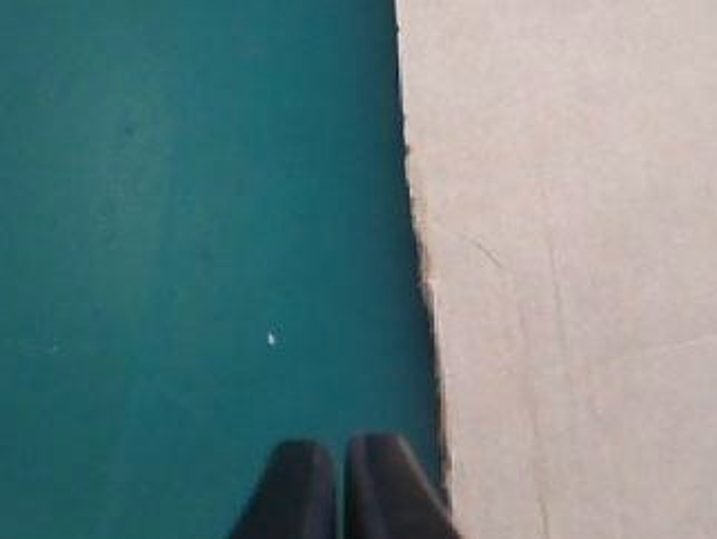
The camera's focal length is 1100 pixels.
From where the picture was taken, the surface at <16, 364> is about 29.1 cm away.
The surface at <145, 404> and the surface at <548, 74> are 13.8 cm apart.
The surface at <341, 281> lies at a distance from the surface at <16, 364> of about 8.9 cm.
From the viewpoint of this photo, the surface at <145, 404> is 28.1 cm away.
The camera is separated from the surface at <548, 74> by 29.9 cm.
